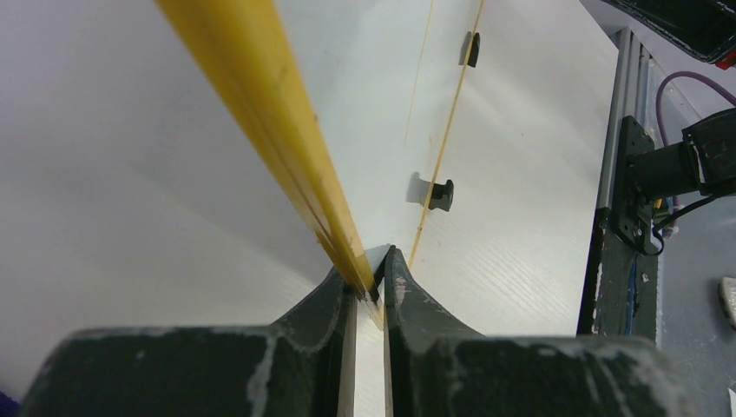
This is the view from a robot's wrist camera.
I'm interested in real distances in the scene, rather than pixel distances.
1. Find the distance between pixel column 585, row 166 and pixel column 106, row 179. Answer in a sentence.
The vector from pixel column 585, row 166 to pixel column 106, row 179 has a length of 473 millimeters.
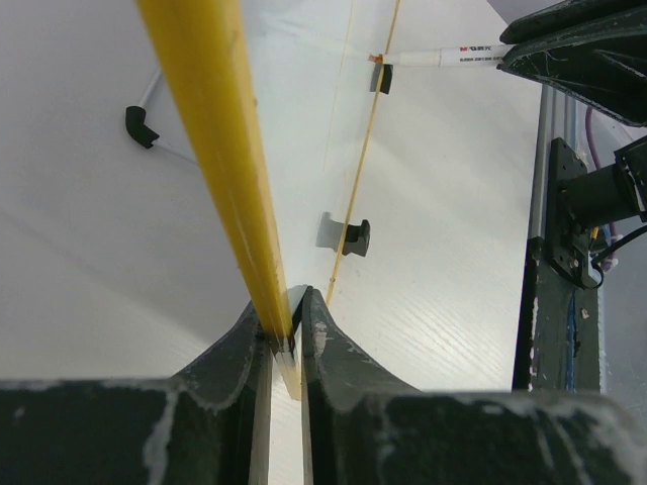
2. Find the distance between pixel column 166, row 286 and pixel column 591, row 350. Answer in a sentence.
The vector from pixel column 166, row 286 to pixel column 591, row 350 has a length of 452 millimeters.
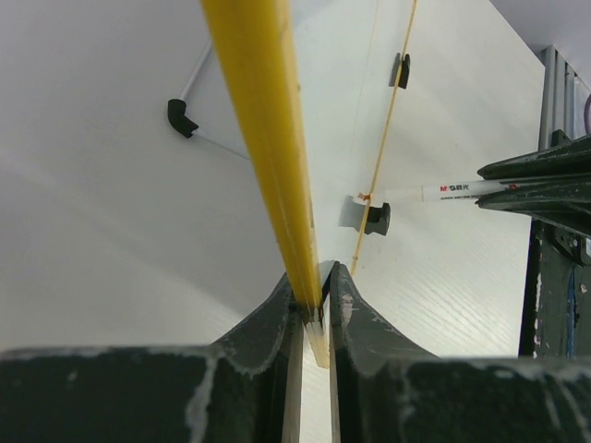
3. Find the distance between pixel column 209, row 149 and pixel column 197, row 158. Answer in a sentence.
The vector from pixel column 209, row 149 to pixel column 197, row 158 has a length of 11 millimeters.
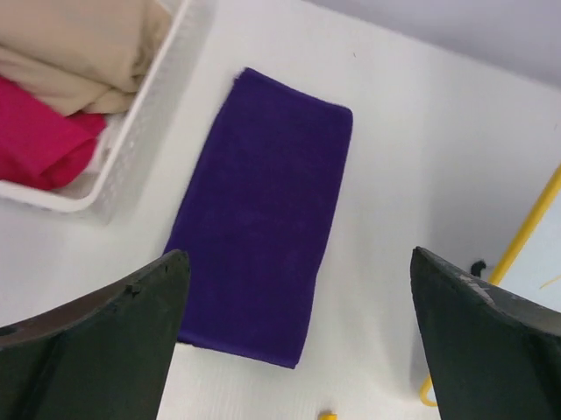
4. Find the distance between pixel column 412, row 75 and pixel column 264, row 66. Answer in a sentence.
The vector from pixel column 412, row 75 to pixel column 264, row 66 has a length of 214 millimeters.
